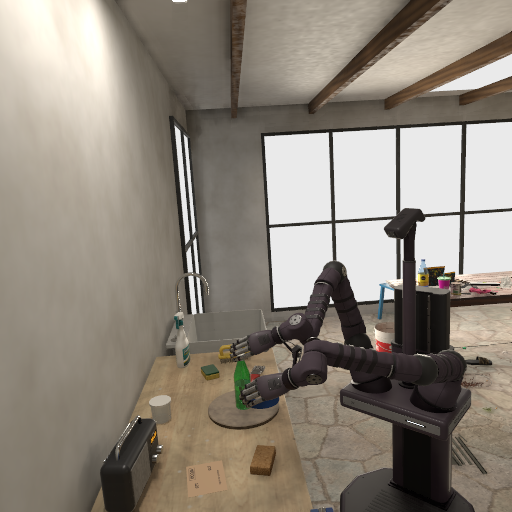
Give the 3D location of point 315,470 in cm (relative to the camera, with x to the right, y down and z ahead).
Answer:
(36.3, 131.0, 262.6)

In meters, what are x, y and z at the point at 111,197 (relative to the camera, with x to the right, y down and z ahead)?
(-0.556, -0.225, 1.656)

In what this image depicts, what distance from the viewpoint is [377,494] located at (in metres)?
2.050

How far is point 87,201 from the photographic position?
1.378m

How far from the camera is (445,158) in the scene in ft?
17.202

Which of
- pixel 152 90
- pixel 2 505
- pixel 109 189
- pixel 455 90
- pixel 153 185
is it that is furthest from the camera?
pixel 455 90

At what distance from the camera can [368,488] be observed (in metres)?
2.095

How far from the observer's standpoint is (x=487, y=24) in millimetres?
2592

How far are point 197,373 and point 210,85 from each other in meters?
2.667

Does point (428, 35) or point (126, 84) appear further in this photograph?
point (428, 35)

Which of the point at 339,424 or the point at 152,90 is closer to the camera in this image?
the point at 152,90

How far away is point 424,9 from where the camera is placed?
2.007 m

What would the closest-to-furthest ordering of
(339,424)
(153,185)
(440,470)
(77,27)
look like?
(77,27) → (440,470) → (153,185) → (339,424)

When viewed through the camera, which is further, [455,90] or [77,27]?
[455,90]

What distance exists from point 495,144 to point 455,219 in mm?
1009

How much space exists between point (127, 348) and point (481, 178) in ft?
16.564

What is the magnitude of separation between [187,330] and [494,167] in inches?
178.09

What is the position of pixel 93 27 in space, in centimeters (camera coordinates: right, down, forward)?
(-59.7, -83.9, 158.0)

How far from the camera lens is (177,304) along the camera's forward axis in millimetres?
2735

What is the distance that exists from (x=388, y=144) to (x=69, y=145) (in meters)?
4.579

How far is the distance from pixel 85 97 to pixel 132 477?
46.56 inches

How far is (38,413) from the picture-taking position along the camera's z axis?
95.5 cm

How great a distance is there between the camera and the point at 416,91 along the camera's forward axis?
417.5cm
